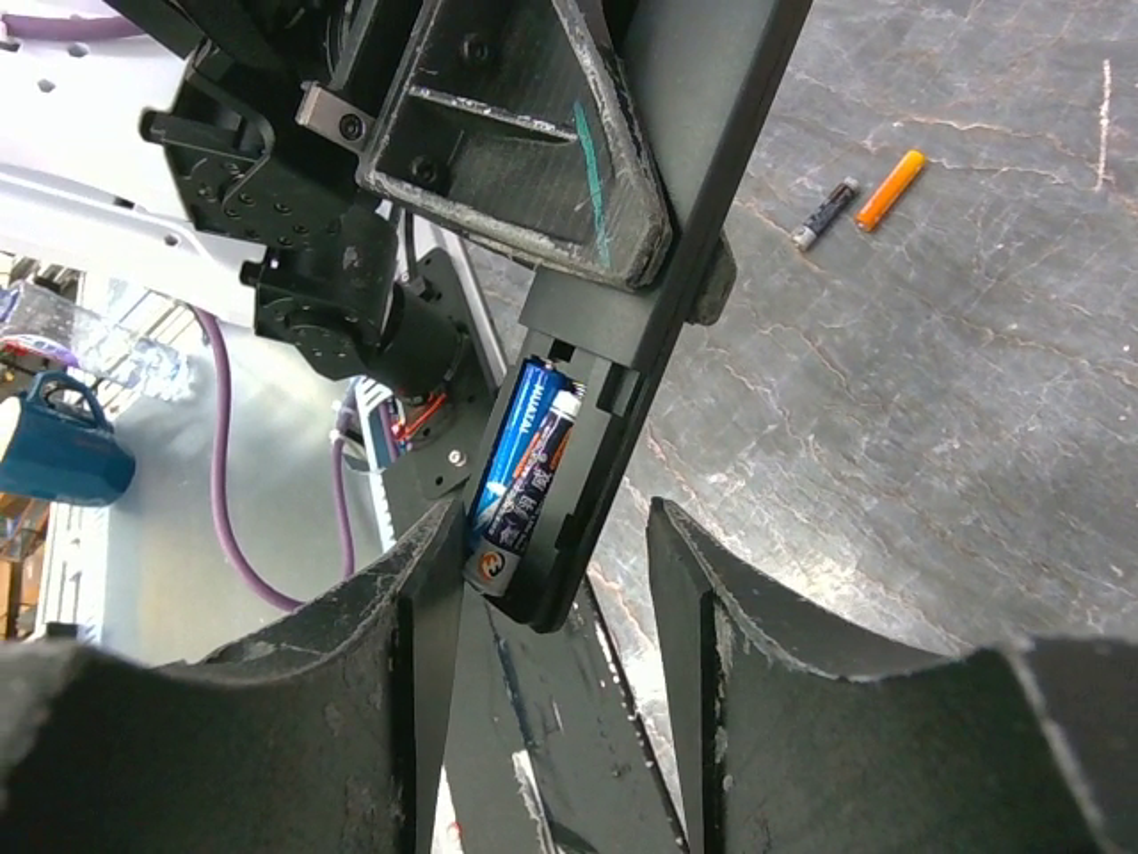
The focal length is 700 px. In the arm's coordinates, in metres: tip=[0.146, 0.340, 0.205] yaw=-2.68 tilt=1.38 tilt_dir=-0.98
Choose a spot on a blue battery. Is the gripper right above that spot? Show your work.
Blue battery: at (518, 422)
Spot straight below the gripper: (555, 513)
Error right in the picture ≈ 0.002 m
Error up in the picture ≈ 0.015 m
Picture right, in the arm's axes = (cos(yaw), sin(yaw)) = (cos(-2.68), sin(-2.68)) = (-0.895, -0.445)
Picture up, in the arm's axes = (-sin(yaw), cos(yaw)) = (0.445, -0.895)
Move = error right * picture right + error up * picture up = 0.002 * (-0.895, -0.445) + 0.015 * (0.445, -0.895) = (0.005, -0.014) m
New position = tip + move = (0.146, 0.340) + (0.005, -0.014) = (0.151, 0.326) m
Length of the move = sqrt(0.005^2 + (-0.014)^2) = 0.015 m
Lined up (within 0.02 m)? 0.015 < 0.02, so yes
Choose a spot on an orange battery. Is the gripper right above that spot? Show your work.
Orange battery: at (889, 189)
Spot straight below the gripper: (555, 513)
Error right in the picture ≈ 0.081 m
Error up in the picture ≈ 0.205 m
Picture right, in the arm's axes = (cos(yaw), sin(yaw)) = (cos(-2.68), sin(-2.68)) = (-0.895, -0.445)
Picture up, in the arm's axes = (-sin(yaw), cos(yaw)) = (0.445, -0.895)
Move = error right * picture right + error up * picture up = 0.081 * (-0.895, -0.445) + 0.205 * (0.445, -0.895) = (0.019, -0.220) m
New position = tip + move = (0.146, 0.340) + (0.019, -0.220) = (0.165, 0.120) m
Length of the move = sqrt(0.019^2 + (-0.220)^2) = 0.221 m
Lined up (within 0.02 m)? 0.221 >= 0.02, so no
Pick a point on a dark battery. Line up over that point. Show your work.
Dark battery: at (822, 212)
Spot straight below the gripper: (555, 513)
Error right in the picture ≈ 0.047 m
Error up in the picture ≈ 0.207 m
Picture right, in the arm's axes = (cos(yaw), sin(yaw)) = (cos(-2.68), sin(-2.68)) = (-0.895, -0.445)
Picture up, in the arm's axes = (-sin(yaw), cos(yaw)) = (0.445, -0.895)
Move = error right * picture right + error up * picture up = 0.047 * (-0.895, -0.445) + 0.207 * (0.445, -0.895) = (0.050, -0.206) m
New position = tip + move = (0.146, 0.340) + (0.050, -0.206) = (0.196, 0.134) m
Length of the move = sqrt(0.050^2 + (-0.206)^2) = 0.212 m
Lined up before the move (within 0.02 m)? 0.212 >= 0.02, so no
